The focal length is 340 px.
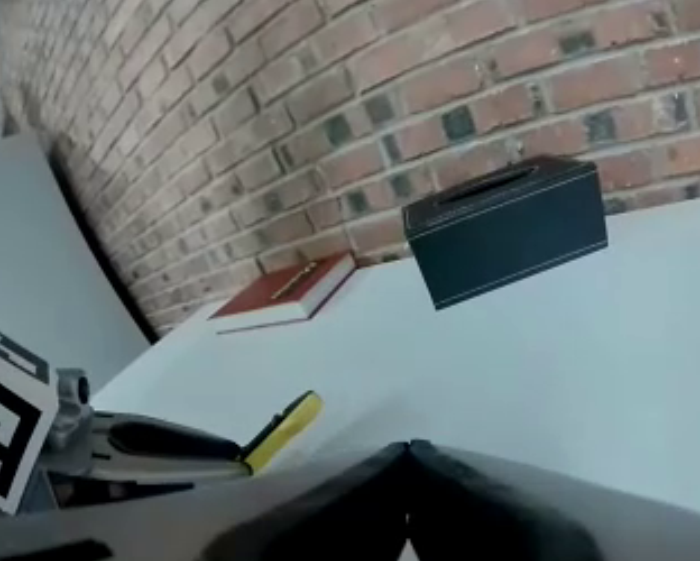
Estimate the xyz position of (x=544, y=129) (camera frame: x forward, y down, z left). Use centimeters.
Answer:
(35.6, -19.2, -23.6)

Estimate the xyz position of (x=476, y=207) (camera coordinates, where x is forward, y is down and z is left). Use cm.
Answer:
(29.8, -6.9, -11.7)

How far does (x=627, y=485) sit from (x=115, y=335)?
4.194 feet

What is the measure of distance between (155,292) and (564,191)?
1.119 m

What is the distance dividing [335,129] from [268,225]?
0.809 feet

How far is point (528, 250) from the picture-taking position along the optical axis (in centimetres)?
30.4

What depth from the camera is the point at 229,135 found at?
59.3cm

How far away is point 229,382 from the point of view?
432mm

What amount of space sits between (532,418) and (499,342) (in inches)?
3.41

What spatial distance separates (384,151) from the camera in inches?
18.74

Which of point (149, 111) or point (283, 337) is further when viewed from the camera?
point (149, 111)

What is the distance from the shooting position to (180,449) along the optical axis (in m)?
0.230

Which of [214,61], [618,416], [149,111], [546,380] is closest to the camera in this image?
[618,416]

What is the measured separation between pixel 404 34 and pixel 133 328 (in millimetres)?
1156

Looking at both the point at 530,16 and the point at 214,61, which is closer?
the point at 530,16

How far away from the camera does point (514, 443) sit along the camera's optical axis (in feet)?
0.575

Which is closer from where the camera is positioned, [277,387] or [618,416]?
[618,416]

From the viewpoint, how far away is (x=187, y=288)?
3.028 ft

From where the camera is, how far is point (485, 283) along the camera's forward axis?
32.6cm

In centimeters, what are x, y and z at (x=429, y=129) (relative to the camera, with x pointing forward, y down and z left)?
(42.8, -20.7, -10.3)

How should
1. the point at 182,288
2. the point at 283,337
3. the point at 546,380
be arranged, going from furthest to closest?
the point at 182,288, the point at 283,337, the point at 546,380

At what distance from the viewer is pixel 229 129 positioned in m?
0.585

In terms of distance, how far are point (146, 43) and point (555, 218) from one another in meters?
0.798
